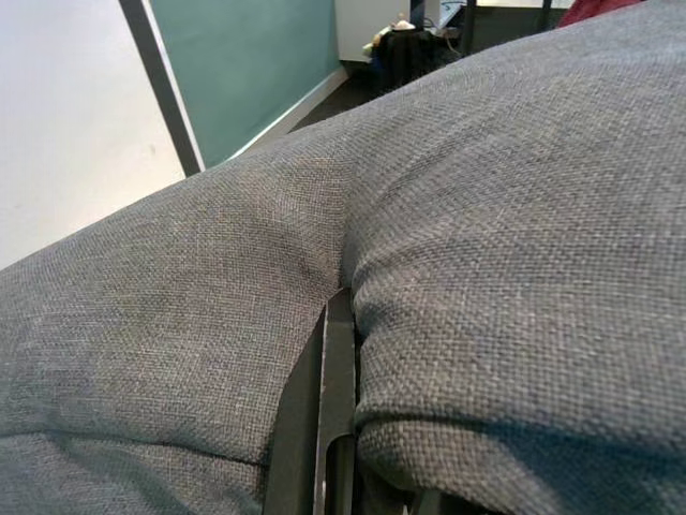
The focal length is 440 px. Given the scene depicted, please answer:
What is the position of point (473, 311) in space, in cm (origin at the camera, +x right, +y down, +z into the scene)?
(1.9, 0.8, 6.4)

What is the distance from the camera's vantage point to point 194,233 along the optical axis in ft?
0.37

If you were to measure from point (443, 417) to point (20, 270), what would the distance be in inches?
5.10

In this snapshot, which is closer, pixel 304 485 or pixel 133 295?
pixel 304 485

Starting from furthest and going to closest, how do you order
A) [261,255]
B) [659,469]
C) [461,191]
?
[261,255] → [461,191] → [659,469]

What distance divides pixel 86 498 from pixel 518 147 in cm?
11.9

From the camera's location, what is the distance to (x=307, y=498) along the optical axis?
6.4 cm

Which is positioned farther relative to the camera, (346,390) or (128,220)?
(128,220)

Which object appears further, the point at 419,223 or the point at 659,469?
the point at 419,223

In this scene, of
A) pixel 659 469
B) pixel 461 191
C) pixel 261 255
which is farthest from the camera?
pixel 261 255

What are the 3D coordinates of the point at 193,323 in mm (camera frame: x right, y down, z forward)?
(-36, 16, 101)

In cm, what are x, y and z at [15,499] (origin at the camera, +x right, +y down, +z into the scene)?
(-8.0, 5.9, 10.4)

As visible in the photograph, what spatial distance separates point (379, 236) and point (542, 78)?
0.155 ft

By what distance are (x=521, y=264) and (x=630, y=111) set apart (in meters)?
0.04

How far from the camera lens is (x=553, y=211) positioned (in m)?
0.07

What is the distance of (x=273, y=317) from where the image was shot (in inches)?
4.14

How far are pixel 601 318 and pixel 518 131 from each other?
0.125 feet

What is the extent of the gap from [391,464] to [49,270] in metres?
0.11

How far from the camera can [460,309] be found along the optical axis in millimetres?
65

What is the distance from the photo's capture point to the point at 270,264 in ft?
0.37

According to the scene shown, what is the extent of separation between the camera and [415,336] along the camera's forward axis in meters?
0.07

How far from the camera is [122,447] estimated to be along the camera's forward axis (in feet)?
0.31

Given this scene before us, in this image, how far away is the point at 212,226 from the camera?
114 mm
